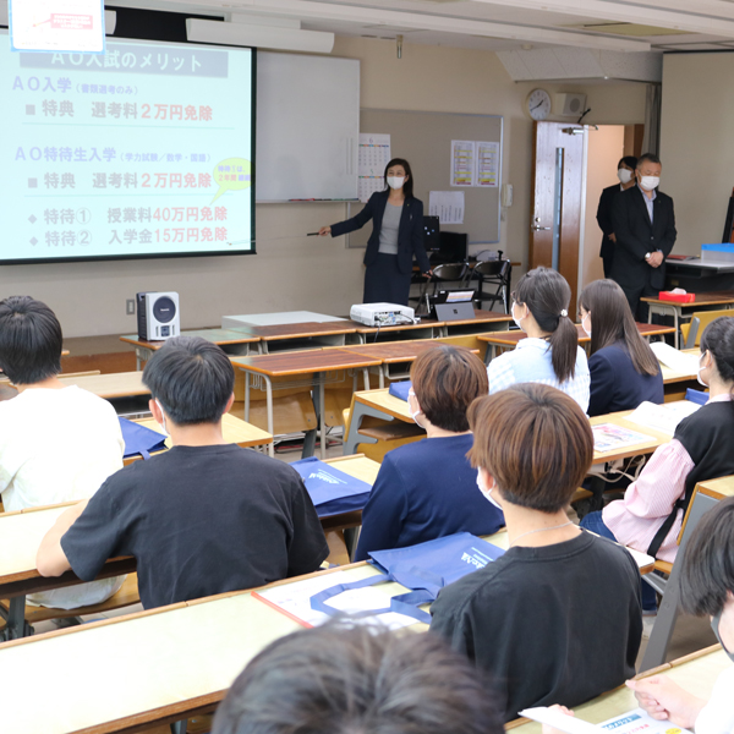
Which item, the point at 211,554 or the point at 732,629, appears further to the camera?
the point at 211,554

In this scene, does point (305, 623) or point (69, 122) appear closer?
point (305, 623)

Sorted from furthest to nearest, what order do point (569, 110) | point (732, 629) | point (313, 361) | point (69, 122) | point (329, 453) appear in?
point (569, 110), point (69, 122), point (329, 453), point (313, 361), point (732, 629)

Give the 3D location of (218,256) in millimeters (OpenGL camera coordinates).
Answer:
(-1321, 984, -7605)

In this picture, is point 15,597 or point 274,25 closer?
point 15,597

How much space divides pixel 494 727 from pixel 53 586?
5.64 feet

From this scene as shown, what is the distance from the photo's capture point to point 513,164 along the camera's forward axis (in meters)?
9.54

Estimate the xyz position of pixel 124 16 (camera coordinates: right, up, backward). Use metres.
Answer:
(-1.89, 2.73, -6.66)

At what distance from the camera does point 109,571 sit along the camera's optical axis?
2010 mm

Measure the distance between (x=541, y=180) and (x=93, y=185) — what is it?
5104 mm

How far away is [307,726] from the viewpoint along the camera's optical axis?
1.39ft

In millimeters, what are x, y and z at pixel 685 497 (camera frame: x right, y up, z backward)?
(968, -396, -2600)

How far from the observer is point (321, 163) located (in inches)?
316

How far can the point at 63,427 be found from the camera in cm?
225

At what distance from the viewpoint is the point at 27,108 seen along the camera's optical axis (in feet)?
20.8

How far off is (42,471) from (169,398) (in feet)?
2.05

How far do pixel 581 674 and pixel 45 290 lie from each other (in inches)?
248

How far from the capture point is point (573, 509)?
415cm

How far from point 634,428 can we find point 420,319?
8.32 ft

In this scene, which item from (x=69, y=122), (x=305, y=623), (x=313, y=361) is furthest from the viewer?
(x=69, y=122)

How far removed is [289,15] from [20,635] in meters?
5.69

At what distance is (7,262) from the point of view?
6461 mm

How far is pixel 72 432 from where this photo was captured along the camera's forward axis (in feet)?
7.41
